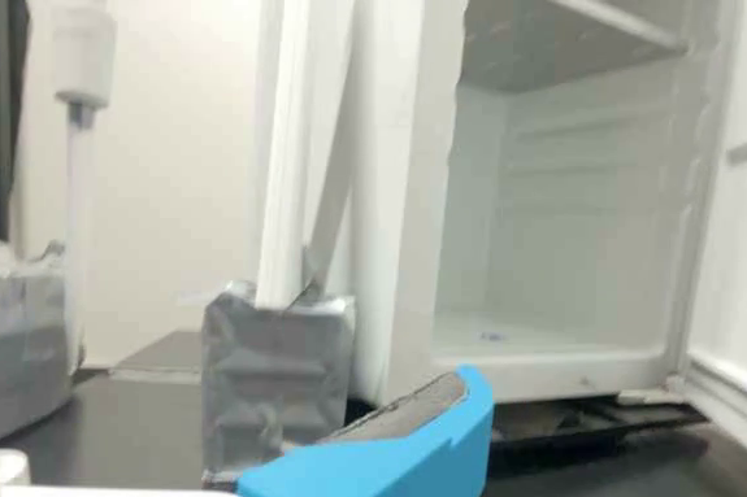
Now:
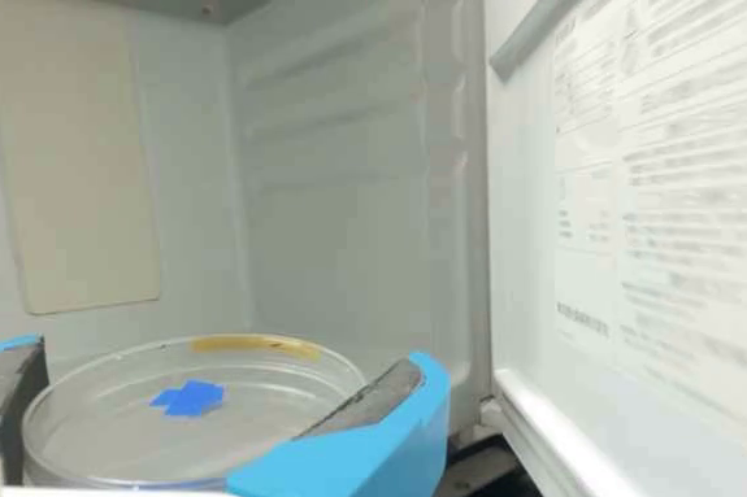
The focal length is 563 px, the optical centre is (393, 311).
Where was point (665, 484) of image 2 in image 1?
out of view
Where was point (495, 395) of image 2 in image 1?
[680, 371]
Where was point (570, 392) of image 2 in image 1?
out of view
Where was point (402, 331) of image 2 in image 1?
[613, 319]
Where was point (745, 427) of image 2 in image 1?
out of view
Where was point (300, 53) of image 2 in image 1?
[570, 122]
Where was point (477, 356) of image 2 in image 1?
[672, 341]
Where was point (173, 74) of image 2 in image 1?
[470, 125]
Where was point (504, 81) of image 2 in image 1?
[732, 166]
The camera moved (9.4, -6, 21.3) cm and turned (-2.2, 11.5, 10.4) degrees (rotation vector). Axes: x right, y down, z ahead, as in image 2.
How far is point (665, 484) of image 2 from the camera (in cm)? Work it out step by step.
Match in image 1: out of view, so can't triangulate
Depth ~ 15.8 cm
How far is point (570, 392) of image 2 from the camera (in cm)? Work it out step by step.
Match in image 1: out of view, so can't triangulate
Depth ~ 22.6 cm
